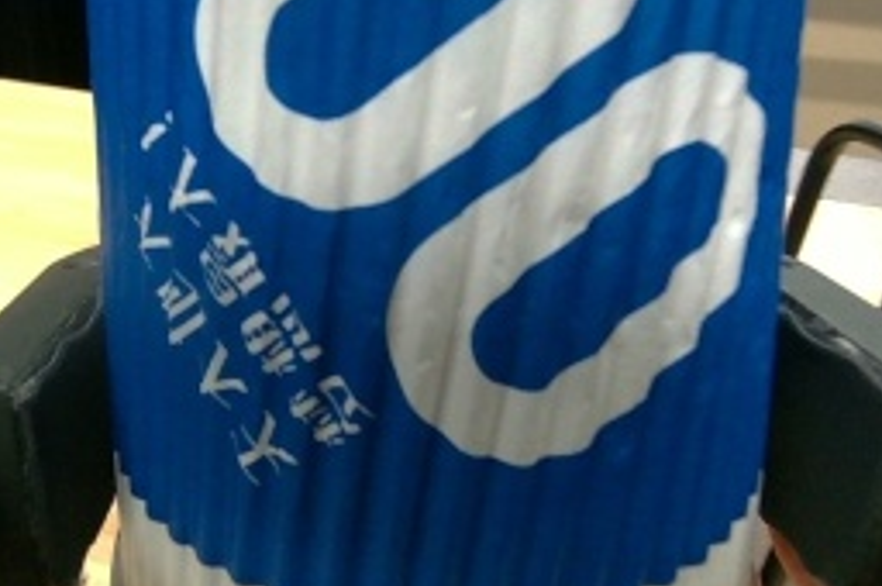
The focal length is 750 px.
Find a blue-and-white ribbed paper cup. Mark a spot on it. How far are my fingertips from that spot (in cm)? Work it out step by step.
Where the fingertips would meet: pixel (415, 287), depth: about 11.2 cm
Blue-and-white ribbed paper cup: pixel (446, 32), depth: about 4.7 cm
Forward = object depth - fingertip depth = 4.7 - 11.2 = -6.5 cm
Right of the fingertips: about -0.3 cm
Down from the fingertips: about -2.0 cm
Straight-line distance = sqrt(forward^2 + right^2 + down^2) = sqrt((-6.5)^2 + (-0.3)^2 + (-2.0)^2) = 6.8 cm
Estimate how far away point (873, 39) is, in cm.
130.2
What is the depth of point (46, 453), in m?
0.067
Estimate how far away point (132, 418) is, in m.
0.065
